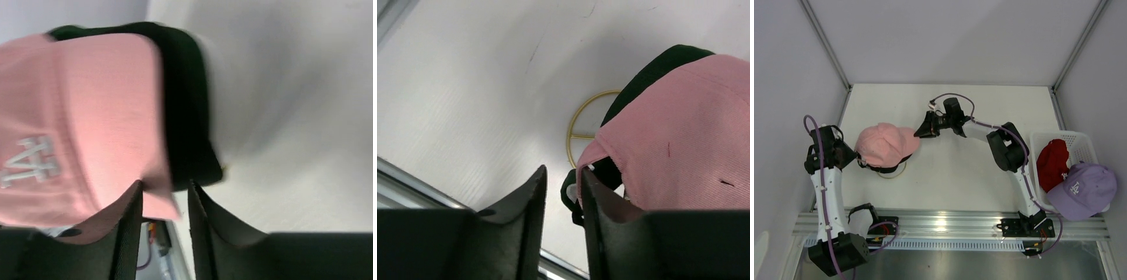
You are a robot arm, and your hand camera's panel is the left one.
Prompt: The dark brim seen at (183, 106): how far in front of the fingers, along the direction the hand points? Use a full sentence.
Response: The approach-axis offset between the TCP and the dark brim seen at (183, 106) is 48 millimetres.

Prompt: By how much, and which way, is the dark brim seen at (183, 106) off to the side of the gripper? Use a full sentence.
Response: The side offset from the fingertips to the dark brim seen at (183, 106) works out to 12 millimetres to the right.

